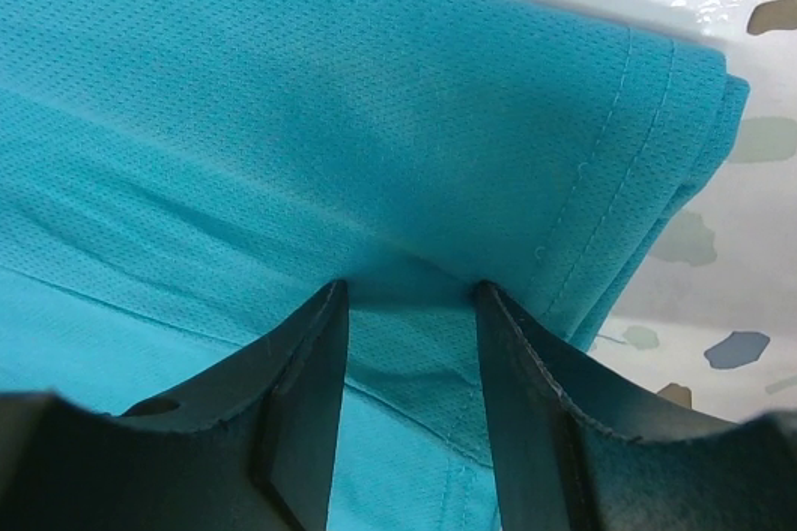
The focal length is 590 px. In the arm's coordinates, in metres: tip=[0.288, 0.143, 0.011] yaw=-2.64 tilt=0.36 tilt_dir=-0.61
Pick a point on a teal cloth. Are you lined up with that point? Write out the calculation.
Teal cloth: at (196, 119)
Spot straight below the gripper: (413, 288)
Gap right in the image ≈ -0.050 m
Gap up in the image ≈ 0.044 m
Image right, in the arm's axes = (cos(yaw), sin(yaw)) = (cos(-2.64), sin(-2.64)) = (-0.877, -0.481)
Image up, in the arm's axes = (-sin(yaw), cos(yaw)) = (0.481, -0.877)
Move = gap right × image right + gap up × image up = -0.050 × (-0.877, -0.481) + 0.044 × (0.481, -0.877) = (0.065, -0.015) m
Target = tip + move = (0.288, 0.143) + (0.065, -0.015) = (0.353, 0.128) m
Distance to move = √(0.065² + (-0.015)²) = 0.067 m
Lined up (within 0.02 m)? 0.067 ≥ 0.02, so no
